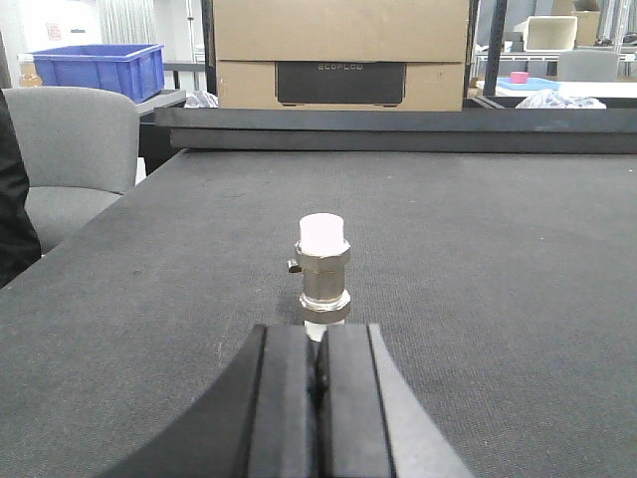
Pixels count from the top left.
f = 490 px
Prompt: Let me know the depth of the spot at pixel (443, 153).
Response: The depth at the spot at pixel (443, 153) is 89.3 cm.

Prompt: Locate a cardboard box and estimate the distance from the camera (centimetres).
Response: (338, 30), 85.7 cm

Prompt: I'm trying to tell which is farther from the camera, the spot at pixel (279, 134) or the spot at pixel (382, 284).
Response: Out of the spot at pixel (279, 134) and the spot at pixel (382, 284), the one further from the camera is the spot at pixel (279, 134).

